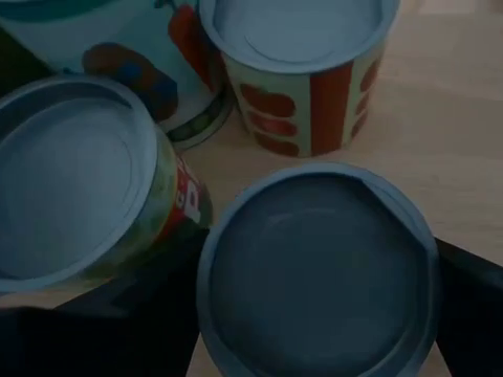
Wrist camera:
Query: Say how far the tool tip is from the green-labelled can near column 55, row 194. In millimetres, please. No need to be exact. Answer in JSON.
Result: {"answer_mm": 82}
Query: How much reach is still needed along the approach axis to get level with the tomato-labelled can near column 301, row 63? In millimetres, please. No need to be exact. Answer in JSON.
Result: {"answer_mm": 14}
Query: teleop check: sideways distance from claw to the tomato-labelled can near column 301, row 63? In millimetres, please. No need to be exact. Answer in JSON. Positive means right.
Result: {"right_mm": -6}
